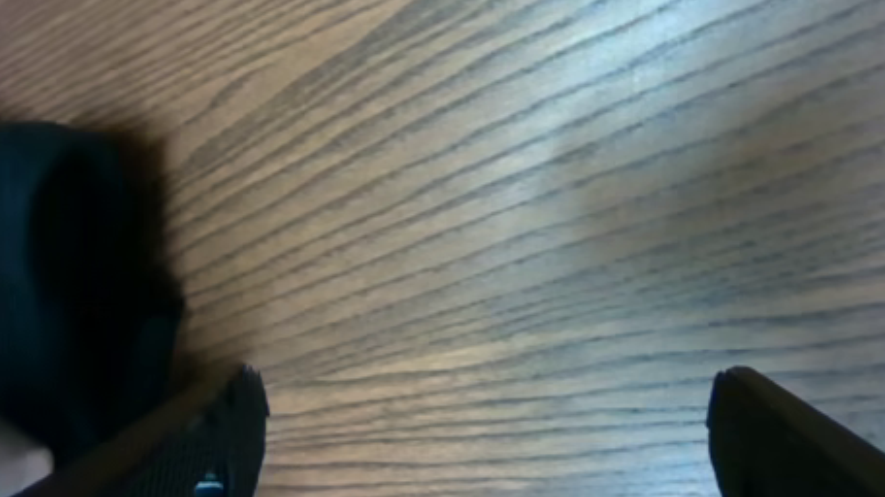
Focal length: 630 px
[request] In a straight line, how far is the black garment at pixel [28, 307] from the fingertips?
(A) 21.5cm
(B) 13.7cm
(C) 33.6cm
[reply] A
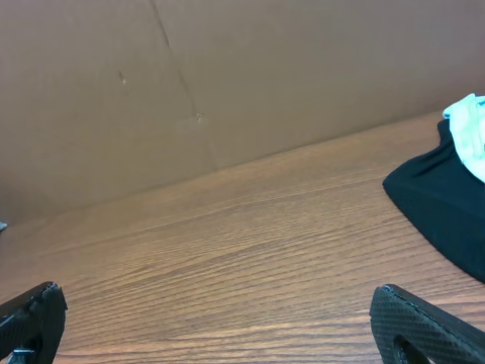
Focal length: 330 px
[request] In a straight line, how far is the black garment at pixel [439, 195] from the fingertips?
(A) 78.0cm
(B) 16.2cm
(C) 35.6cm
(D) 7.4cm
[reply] C
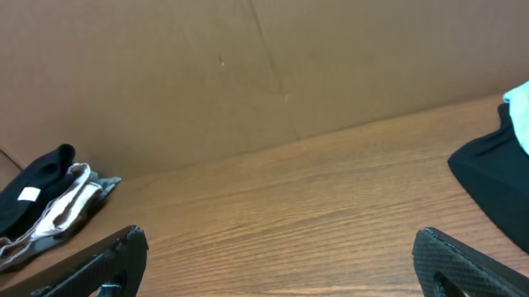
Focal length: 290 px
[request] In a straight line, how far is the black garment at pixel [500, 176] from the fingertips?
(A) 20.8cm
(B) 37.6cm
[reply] B
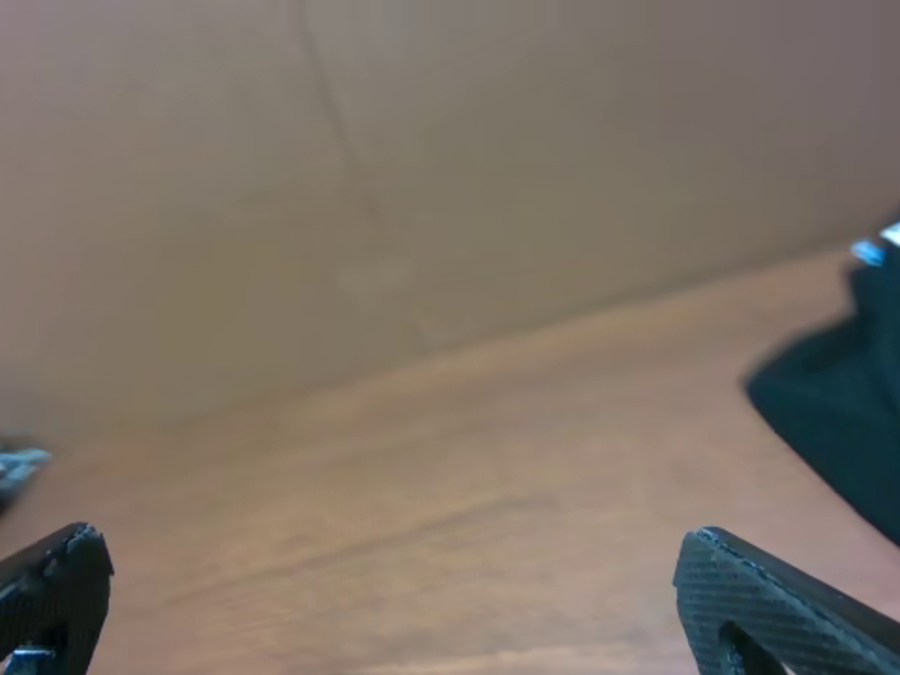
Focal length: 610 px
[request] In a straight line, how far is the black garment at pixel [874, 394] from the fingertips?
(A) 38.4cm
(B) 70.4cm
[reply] A
